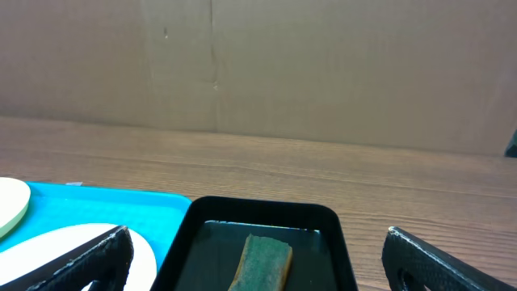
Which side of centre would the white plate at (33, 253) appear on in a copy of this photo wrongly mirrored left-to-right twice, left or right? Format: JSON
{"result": "left"}

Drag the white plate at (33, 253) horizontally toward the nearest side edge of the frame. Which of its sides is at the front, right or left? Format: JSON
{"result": "left"}

